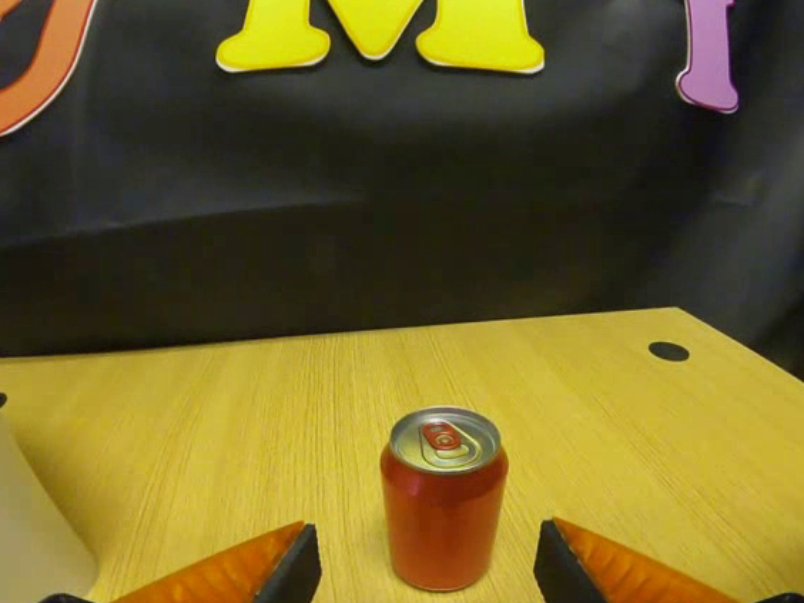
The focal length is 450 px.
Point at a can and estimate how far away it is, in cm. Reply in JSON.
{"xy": [445, 499], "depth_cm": 18.8}
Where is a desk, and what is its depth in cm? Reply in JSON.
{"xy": [756, 454], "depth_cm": 33.9}
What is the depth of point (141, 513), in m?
0.258
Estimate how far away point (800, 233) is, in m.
0.640
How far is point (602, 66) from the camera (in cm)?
42.1
